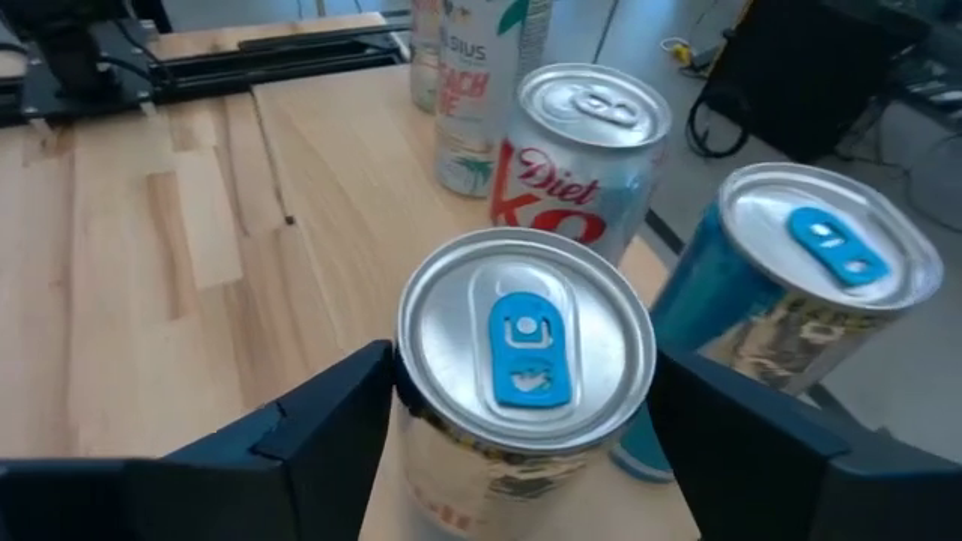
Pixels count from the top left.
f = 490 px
Quick one: lateral offset from the jaws to the Diet Coke can at column 579, row 157 in cm?
Answer:
2.3 cm to the right.
distance gripper fingertips→the blue-tabbed can at column 525, row 394 in cm?
Answer:
2.4 cm.
In the picture from the camera on the wrist, what's the up/down difference between the Diet Coke can at column 579, row 157 and the gripper's direction line in cm?
Answer:
3.5 cm up.
